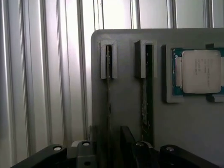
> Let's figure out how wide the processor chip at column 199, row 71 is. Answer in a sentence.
My estimate is 39 millimetres.
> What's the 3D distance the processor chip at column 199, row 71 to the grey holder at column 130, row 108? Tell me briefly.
About 76 millimetres, straight-line.
